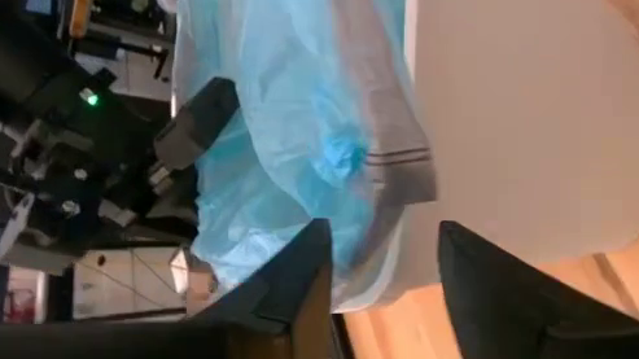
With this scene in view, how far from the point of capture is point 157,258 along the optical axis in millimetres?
3636

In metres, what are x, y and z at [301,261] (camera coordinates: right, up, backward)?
(-0.003, -0.015, -0.080)

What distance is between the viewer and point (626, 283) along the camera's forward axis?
0.312 m

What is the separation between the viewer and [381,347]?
536mm

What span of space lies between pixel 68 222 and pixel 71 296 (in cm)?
283.8

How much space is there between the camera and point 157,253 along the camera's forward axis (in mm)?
3655

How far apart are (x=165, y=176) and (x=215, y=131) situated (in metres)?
0.060

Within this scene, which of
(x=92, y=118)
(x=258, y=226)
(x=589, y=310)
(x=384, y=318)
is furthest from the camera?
(x=384, y=318)

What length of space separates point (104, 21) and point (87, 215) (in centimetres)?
265.0

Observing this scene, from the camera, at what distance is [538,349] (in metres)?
0.059

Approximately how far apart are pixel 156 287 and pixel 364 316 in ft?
10.790

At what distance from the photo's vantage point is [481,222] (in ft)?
0.546

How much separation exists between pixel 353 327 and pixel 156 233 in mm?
371

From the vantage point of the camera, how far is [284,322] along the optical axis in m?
0.059

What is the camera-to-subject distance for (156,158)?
0.877ft

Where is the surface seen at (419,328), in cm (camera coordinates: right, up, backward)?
(11.8, -17.4, -48.6)

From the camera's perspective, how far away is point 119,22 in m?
2.516

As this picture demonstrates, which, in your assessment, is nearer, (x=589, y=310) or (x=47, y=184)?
(x=589, y=310)

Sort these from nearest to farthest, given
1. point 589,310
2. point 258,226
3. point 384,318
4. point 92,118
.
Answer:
1. point 589,310
2. point 258,226
3. point 92,118
4. point 384,318

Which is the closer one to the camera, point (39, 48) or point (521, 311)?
point (521, 311)

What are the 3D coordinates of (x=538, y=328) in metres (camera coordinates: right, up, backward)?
(0.032, -0.022, -0.059)

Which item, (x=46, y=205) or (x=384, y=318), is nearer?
(x=46, y=205)

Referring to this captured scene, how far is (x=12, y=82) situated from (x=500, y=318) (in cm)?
26.8
